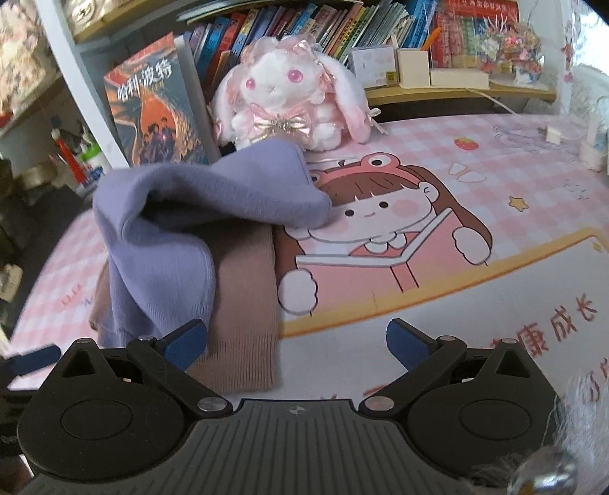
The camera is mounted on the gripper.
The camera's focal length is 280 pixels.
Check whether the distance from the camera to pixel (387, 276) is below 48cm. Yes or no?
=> yes
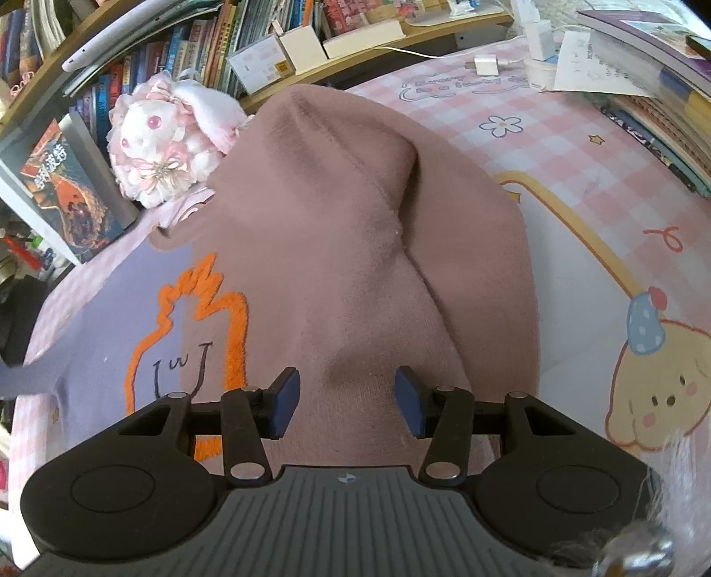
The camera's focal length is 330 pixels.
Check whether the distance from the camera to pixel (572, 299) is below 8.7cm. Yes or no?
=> no
